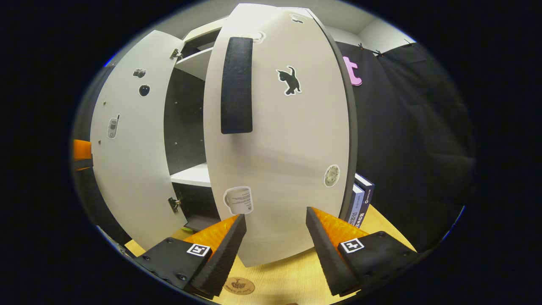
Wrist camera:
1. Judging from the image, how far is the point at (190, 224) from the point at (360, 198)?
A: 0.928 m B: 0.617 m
B: 0.617 m
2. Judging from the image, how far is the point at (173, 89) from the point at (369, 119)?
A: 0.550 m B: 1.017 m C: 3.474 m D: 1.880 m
B: 1.017 m
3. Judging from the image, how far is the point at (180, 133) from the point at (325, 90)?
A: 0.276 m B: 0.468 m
B: 0.468 m
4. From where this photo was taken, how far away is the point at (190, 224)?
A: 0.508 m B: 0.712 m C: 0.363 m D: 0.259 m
C: 0.363 m
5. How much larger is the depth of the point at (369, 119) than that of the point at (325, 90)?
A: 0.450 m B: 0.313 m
A: 0.450 m
